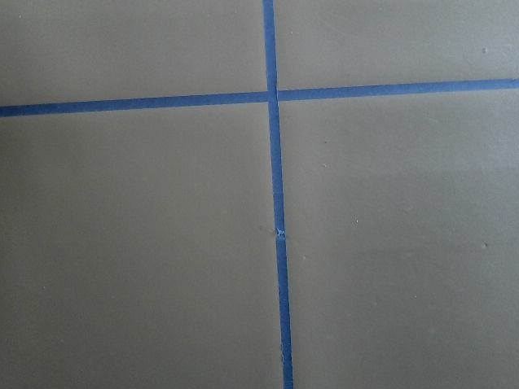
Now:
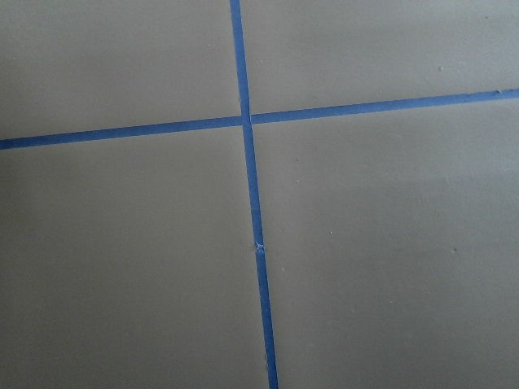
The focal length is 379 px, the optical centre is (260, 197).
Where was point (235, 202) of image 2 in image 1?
[257, 185]
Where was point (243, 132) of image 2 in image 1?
[268, 109]
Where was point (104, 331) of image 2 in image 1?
[112, 316]
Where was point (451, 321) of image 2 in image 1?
[476, 318]
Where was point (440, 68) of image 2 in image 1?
[484, 49]
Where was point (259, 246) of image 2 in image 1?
[280, 232]
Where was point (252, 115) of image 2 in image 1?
[279, 91]
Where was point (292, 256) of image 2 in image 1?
[314, 245]
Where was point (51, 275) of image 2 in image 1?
[56, 255]
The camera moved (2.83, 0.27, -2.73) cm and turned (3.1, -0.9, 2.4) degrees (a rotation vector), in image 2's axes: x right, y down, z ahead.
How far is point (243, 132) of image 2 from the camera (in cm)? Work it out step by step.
In image 1: (268, 109)
Lens distortion: small
With the camera's turn undone = (268, 109) rotated by (-3.1, 0.9, -2.4) degrees = (271, 130)
Disparity in x = 271 - 243 = 28 px
Pixels from centre = 271 - 260 = 11 px
Depth = (focal length * move right - pixels from centre * move ahead) / disparity = (379 * 2.83 - 11 * (-2.73)) / 28 = (1072.57 - (-30.03)) / 28 = 1102.6 / 28 = 39.4 cm
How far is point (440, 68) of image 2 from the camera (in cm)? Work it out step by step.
In image 1: (484, 49)
Lens distortion: small
With the camera's turn undone = (484, 49) rotated by (-3.1, 0.9, -2.4) degrees = (482, 62)
Disparity in x = 482 - 440 = 42 px
Pixels from centre = 482 - 260 = 222 px
Depth = (focal length * move right - pixels from centre * move ahead) / disparity = (379 * 2.83 - 222 * (-2.73)) / 42 = (1072.57 - (-606.06)) / 42 = 1678.63 / 42 = 40.0 cm
